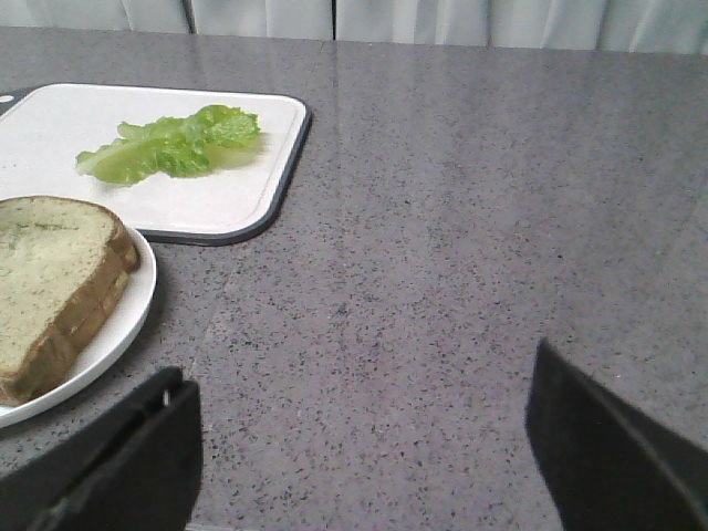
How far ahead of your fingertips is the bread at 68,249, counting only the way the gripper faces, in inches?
about 8.9 in
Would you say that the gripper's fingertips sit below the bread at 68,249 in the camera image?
yes
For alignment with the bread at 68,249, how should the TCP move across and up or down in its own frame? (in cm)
left by 18.3 cm, then down by 4.9 cm
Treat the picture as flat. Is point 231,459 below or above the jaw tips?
below
